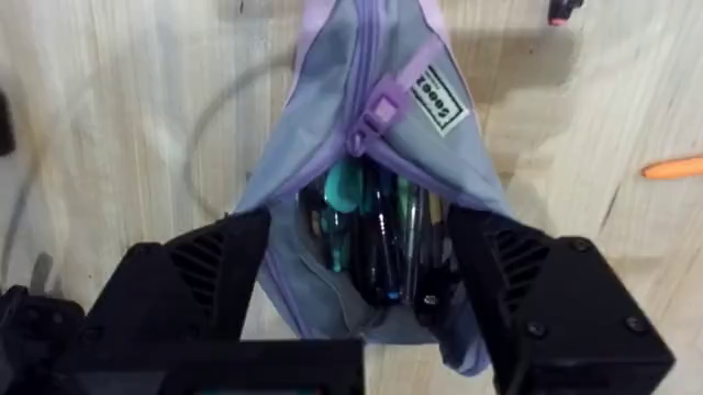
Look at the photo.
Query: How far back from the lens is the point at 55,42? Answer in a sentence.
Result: In camera coordinates, the point at 55,42 has a depth of 25.5 centimeters.
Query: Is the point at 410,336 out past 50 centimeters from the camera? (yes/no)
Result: No.
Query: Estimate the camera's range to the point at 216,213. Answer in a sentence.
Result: From the look of it, the point at 216,213 is 28.9 centimeters from the camera.
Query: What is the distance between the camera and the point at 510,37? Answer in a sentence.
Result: In camera coordinates, the point at 510,37 has a depth of 23.0 centimeters.
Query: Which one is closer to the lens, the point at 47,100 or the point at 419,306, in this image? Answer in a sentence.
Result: Out of the point at 47,100 and the point at 419,306, closest to the camera is the point at 419,306.
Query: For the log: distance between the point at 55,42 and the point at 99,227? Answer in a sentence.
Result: Going straight from the point at 55,42 to the point at 99,227 covers 13.1 centimeters.
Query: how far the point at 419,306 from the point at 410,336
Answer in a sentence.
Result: The real-world distance between the point at 419,306 and the point at 410,336 is approximately 2.1 centimeters.
